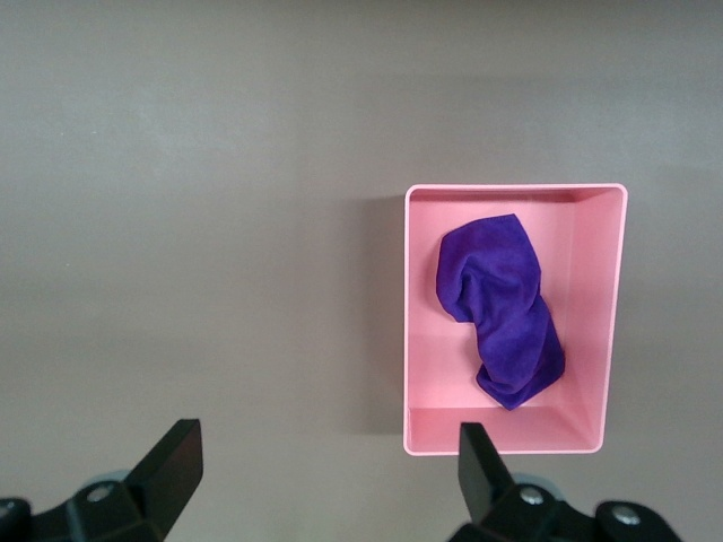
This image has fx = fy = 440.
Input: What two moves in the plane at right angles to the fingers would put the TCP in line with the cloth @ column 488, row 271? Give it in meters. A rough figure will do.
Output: 0.17 metres right / 0.02 metres up
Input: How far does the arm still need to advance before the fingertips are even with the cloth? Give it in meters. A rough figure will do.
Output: about 0.40 metres
